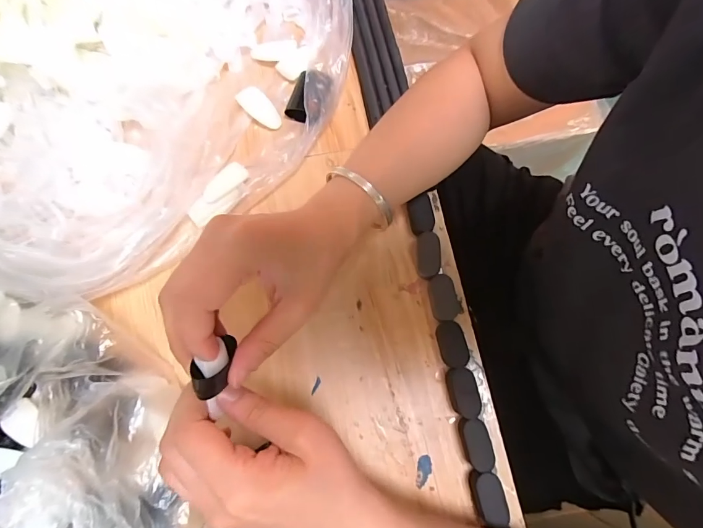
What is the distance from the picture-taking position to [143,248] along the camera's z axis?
12.00 inches

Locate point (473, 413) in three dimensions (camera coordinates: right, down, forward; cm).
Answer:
(9.1, 11.2, 28.8)

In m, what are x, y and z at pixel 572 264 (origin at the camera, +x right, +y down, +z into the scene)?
(0.183, 0.001, 0.319)

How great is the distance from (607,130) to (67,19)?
450mm

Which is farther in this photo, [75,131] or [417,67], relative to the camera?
[417,67]

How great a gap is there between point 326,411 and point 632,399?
21.5 cm

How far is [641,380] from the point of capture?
0.839 feet

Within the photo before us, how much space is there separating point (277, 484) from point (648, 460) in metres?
0.245

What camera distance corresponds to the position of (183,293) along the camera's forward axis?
0.189m

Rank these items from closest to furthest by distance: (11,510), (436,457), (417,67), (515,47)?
(11,510), (515,47), (436,457), (417,67)

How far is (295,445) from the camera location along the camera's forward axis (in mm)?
199

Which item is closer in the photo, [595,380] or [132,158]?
[595,380]

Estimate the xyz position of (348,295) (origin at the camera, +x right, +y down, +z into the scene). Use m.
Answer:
(-0.003, 0.027, 0.327)

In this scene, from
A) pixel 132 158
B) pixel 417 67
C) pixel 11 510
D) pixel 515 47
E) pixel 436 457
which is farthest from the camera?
pixel 417 67

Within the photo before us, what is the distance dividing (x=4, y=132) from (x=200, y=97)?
0.569ft

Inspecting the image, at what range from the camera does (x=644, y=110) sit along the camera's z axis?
20.7 centimetres

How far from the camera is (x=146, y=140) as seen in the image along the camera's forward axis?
1.127 feet

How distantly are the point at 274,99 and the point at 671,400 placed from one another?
38.8 centimetres

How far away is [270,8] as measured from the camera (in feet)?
1.298

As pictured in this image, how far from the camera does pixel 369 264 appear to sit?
1.085 ft

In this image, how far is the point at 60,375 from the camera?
22.7cm

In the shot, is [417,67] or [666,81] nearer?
[666,81]

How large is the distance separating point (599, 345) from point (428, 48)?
645 mm
